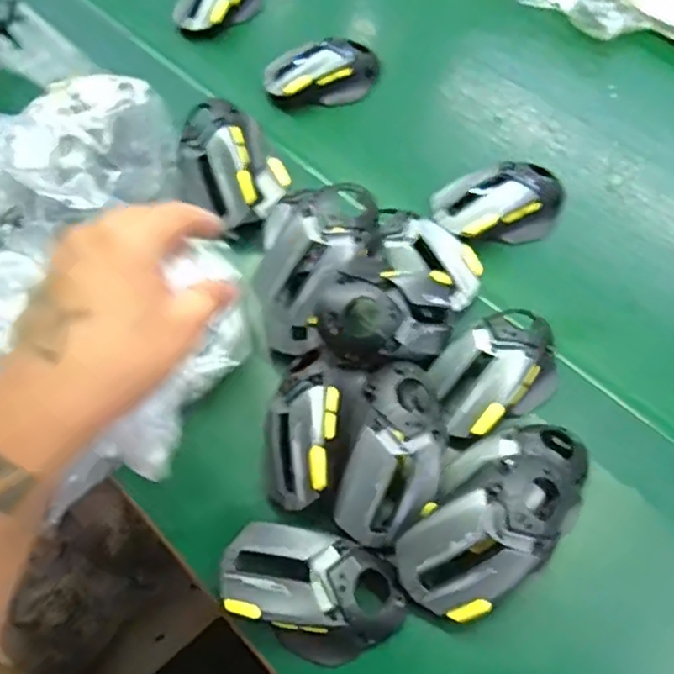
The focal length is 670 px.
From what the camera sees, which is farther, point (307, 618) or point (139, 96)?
point (139, 96)

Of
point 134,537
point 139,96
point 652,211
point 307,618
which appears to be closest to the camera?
point 307,618

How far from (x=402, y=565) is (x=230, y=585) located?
11.0 centimetres

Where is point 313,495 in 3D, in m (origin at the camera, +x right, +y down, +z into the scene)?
(-0.015, 0.104, 0.440)

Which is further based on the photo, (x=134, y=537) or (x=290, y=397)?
(x=134, y=537)

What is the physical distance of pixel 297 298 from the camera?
0.486 metres

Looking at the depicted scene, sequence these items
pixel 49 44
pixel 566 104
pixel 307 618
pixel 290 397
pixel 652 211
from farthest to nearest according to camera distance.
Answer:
pixel 49 44 → pixel 566 104 → pixel 652 211 → pixel 290 397 → pixel 307 618

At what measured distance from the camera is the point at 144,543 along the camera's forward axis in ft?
3.477

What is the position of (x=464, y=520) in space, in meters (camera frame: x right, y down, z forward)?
(0.077, 0.111, 0.405)

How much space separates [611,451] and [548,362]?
0.083m

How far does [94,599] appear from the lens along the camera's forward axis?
1.022m

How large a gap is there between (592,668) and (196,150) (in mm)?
478

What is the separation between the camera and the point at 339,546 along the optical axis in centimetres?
43.2

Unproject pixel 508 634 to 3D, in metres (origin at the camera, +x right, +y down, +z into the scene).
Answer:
(0.110, 0.191, 0.432)

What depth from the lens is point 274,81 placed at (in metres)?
0.651

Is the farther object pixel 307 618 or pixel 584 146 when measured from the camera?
pixel 584 146

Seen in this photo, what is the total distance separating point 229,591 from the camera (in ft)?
1.402

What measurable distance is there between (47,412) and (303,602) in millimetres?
201

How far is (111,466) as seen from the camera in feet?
1.615

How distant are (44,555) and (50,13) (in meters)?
0.746

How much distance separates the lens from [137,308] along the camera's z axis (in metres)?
0.311

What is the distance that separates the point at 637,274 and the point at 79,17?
651mm

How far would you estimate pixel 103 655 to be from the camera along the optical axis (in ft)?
3.397
